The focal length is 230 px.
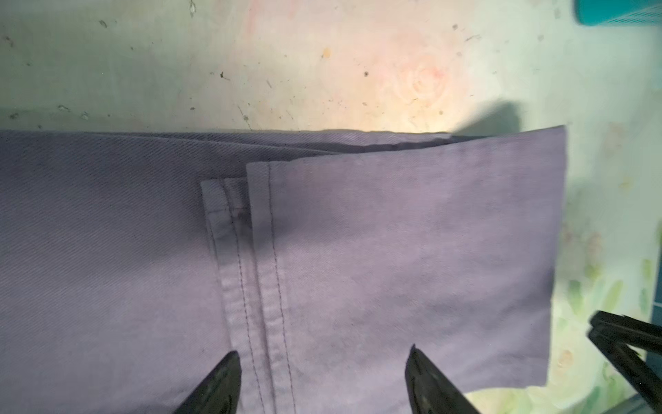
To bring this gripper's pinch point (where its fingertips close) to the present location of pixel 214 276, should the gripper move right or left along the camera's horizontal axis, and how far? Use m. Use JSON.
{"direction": "left", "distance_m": 0.072}

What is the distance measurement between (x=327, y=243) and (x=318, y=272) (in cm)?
1.8

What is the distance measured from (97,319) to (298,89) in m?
0.180

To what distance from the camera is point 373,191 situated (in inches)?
6.52

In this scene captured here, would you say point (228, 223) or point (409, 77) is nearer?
point (228, 223)

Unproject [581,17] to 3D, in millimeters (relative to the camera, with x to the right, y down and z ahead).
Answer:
(261, -189, 236)

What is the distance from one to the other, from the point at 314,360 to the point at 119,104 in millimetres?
189

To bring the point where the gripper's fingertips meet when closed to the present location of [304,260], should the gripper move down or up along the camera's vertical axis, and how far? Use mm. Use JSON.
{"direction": "up", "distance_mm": 22}

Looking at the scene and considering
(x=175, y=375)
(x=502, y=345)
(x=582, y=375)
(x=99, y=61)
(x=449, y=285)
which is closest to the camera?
(x=99, y=61)

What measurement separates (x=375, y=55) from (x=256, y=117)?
100 millimetres

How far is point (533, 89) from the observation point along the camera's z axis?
0.229 meters

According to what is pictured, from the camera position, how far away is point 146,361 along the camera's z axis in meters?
0.144

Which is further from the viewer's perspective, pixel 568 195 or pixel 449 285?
pixel 568 195

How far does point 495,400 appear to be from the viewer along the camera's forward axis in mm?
260

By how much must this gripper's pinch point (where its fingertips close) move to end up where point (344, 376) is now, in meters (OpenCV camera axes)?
(0.013, 0.057, 0.071)

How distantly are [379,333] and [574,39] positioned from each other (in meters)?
0.341

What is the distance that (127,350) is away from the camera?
140 mm

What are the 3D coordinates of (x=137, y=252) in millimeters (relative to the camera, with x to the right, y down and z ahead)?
(-112, 20, 137)

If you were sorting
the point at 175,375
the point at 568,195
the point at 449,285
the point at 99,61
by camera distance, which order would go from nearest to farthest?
the point at 99,61 < the point at 175,375 < the point at 449,285 < the point at 568,195

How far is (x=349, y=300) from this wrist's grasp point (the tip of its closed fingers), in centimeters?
6.7

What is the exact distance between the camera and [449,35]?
192 mm

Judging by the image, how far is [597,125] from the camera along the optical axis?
26.8cm

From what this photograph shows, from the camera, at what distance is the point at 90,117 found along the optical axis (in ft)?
0.412

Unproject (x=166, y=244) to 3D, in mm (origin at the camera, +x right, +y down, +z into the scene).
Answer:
(-98, 16, 141)

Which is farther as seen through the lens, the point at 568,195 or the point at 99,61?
the point at 568,195

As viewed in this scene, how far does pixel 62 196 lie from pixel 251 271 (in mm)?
106

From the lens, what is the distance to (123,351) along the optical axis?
0.140 meters
